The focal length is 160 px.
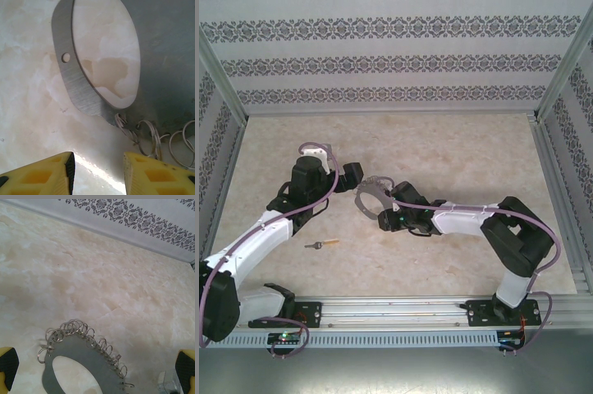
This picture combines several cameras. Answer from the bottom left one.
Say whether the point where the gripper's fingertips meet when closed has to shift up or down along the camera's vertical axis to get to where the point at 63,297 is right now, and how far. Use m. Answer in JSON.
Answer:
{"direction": "up", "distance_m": 0.033}

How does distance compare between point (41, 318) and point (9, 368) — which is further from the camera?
point (41, 318)

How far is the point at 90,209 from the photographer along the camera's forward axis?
1.520ft

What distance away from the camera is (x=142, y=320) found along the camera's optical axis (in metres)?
0.403

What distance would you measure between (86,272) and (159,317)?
0.234 m

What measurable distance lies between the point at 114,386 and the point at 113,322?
0.417 feet

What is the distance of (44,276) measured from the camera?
329 mm

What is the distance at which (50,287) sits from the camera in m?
0.323

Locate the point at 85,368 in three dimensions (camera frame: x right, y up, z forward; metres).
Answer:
(-0.022, -0.126, 0.276)

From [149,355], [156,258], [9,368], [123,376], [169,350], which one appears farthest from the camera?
[156,258]

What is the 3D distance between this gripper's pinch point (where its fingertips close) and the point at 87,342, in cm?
21.6

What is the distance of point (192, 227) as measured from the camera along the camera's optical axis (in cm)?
59.7

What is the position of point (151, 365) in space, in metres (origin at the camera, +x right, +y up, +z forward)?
(0.119, -0.152, 0.348)

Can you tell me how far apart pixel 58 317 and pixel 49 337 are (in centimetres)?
4.1

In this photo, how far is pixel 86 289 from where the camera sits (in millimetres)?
365

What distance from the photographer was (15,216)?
0.372m

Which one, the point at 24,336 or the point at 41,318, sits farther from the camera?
the point at 41,318

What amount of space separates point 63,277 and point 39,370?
0.626 feet

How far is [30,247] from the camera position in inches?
13.73

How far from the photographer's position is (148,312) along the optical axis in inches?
16.89

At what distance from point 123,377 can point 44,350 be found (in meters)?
0.157

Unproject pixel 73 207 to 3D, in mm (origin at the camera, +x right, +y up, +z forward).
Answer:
(-67, 252, 451)

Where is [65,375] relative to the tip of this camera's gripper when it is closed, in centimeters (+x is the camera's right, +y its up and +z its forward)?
(-5.2, -9.3, 16.2)

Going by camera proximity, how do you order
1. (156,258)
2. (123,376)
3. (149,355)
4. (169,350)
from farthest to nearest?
(156,258) → (169,350) → (149,355) → (123,376)

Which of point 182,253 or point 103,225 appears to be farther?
point 182,253

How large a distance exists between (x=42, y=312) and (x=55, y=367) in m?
0.096

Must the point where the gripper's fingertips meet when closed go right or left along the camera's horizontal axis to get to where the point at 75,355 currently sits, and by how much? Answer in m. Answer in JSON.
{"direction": "left", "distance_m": 0.039}
